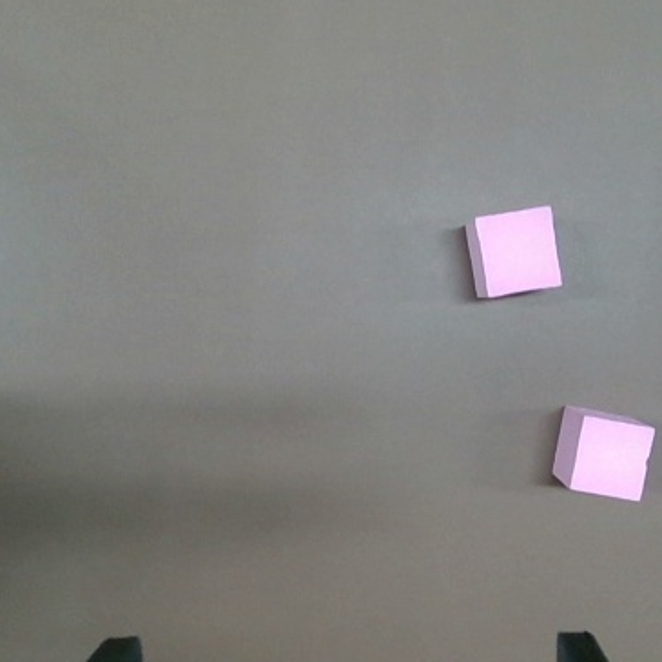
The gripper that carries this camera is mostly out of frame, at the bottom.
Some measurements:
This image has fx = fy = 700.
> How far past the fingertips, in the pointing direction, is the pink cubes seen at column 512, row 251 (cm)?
Approximately 40.4cm
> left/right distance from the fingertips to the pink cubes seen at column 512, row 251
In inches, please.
4.0in to the right
